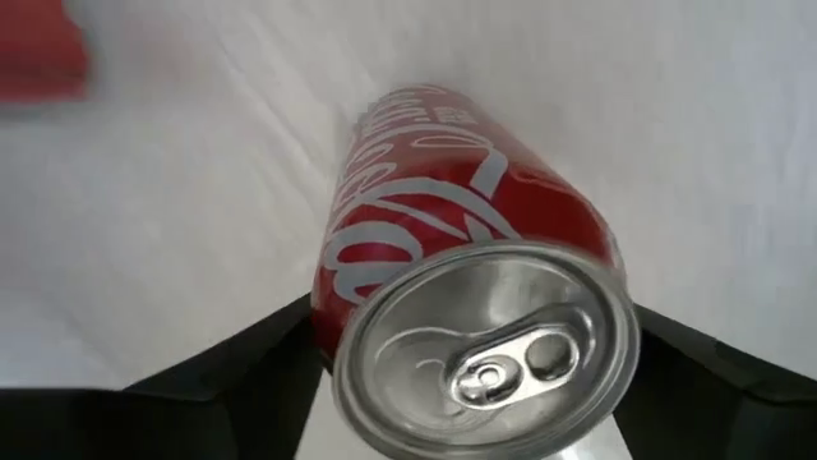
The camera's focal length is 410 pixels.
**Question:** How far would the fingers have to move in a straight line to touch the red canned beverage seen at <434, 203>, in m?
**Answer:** 0.04 m

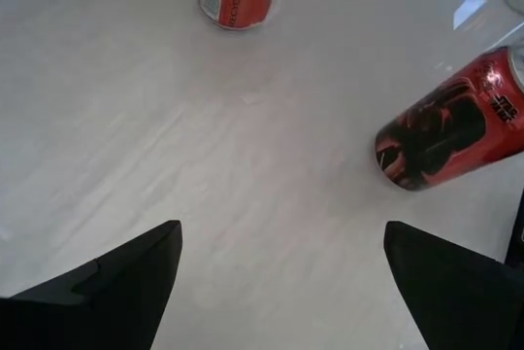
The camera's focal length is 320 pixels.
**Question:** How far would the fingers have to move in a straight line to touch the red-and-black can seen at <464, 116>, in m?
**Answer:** 0.16 m

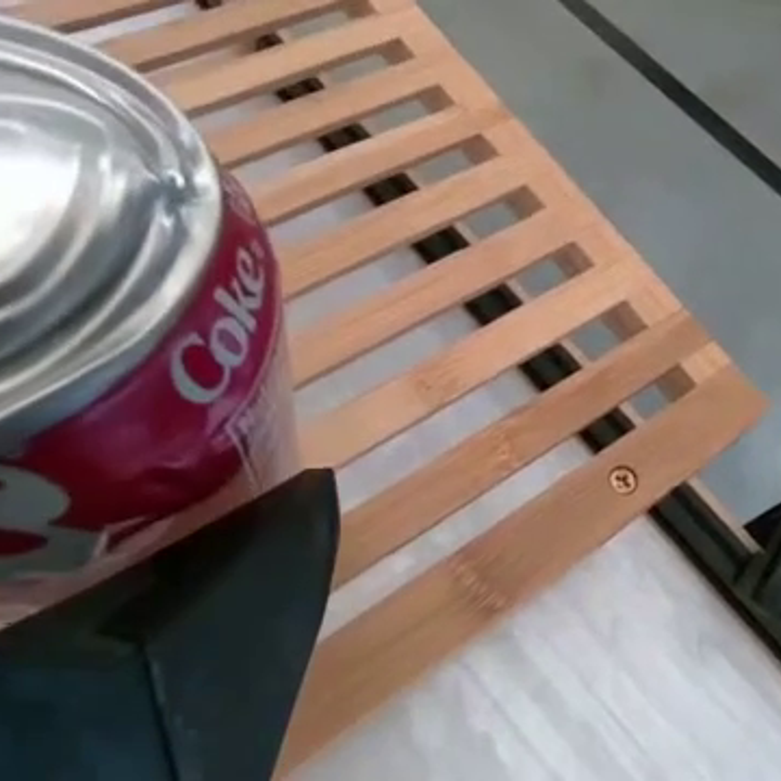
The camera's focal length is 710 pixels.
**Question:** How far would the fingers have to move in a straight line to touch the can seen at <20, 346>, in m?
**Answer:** 0.07 m

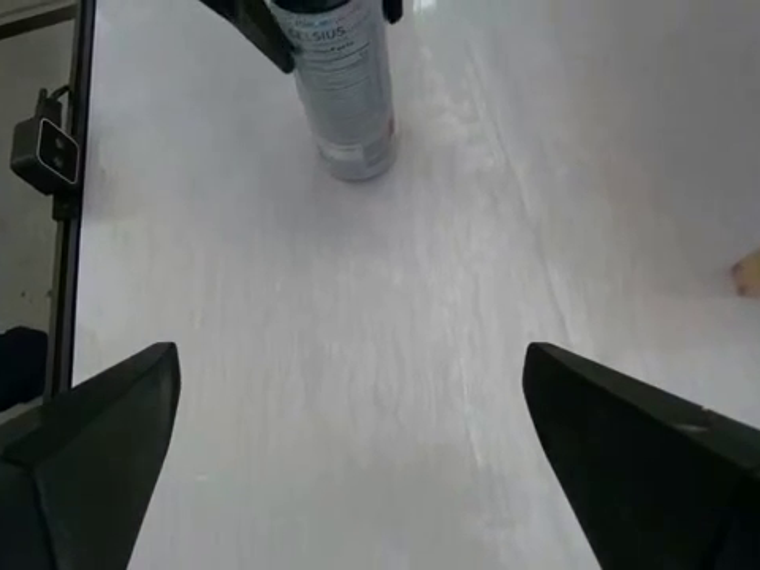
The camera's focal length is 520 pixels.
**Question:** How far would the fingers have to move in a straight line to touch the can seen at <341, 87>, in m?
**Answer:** 0.22 m

